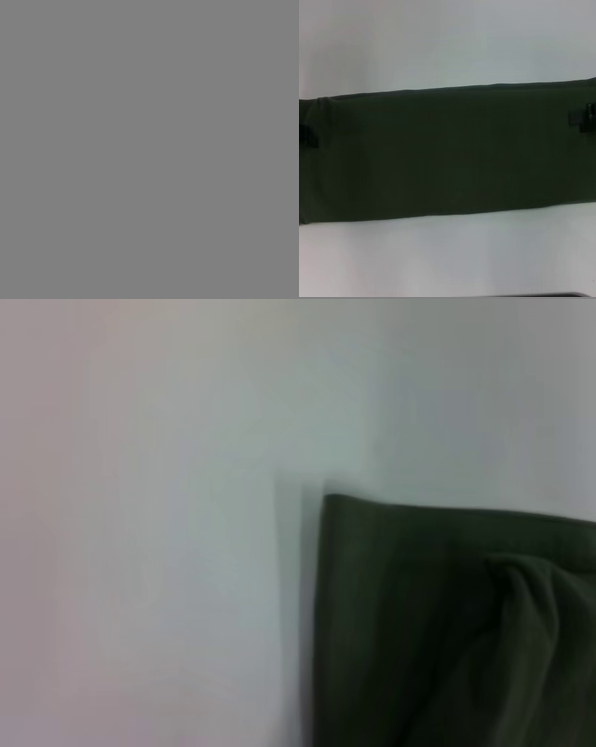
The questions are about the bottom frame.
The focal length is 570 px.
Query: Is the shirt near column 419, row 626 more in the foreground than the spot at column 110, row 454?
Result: Nope
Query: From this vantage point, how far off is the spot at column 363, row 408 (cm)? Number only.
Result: 21
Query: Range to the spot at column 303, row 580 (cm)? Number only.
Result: 19
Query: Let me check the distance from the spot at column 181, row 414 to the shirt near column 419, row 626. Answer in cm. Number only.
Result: 11
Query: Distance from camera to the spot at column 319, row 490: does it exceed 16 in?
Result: Nope
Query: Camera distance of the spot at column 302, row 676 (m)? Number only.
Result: 0.19
